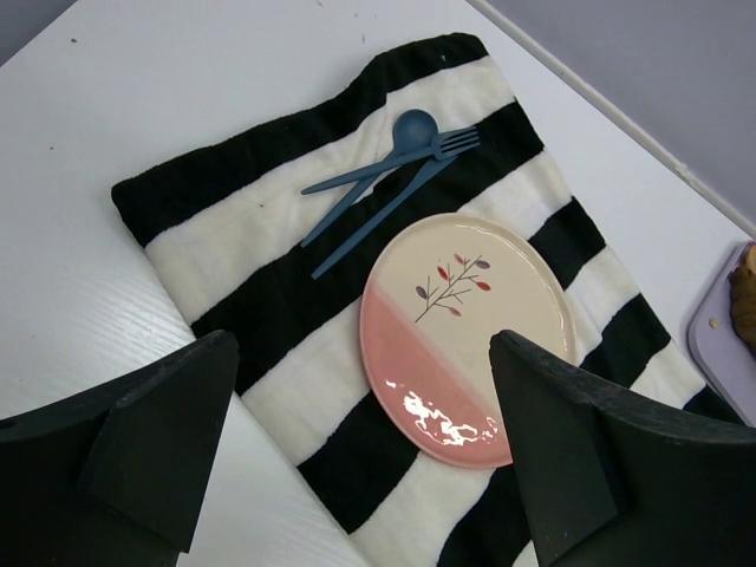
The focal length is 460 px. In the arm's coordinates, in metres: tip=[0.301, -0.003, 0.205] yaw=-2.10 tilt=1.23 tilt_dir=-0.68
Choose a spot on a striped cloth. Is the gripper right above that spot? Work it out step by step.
Striped cloth: pixel (273, 320)
Going straight down, the gripper lands at: (265, 393)
Offset right in the picture: about 0.001 m
Offset up in the picture: about 0.050 m
Picture right, in the arm's axes = (cos(yaw), sin(yaw)) = (cos(-2.10), sin(-2.10)) = (-0.505, -0.863)
Picture up, in the arm's axes = (-sin(yaw), cos(yaw)) = (0.863, -0.505)
Move = offset right * picture right + offset up * picture up = 0.001 * (-0.505, -0.863) + 0.050 * (0.863, -0.505) = (0.043, -0.026) m
New position = tip + move = (0.301, -0.003) + (0.043, -0.026) = (0.344, -0.029) m
Distance to move = sqrt(0.043^2 + (-0.026)^2) = 0.050 m
Lined up (within 0.02 m)? 0.050 >= 0.02, so no
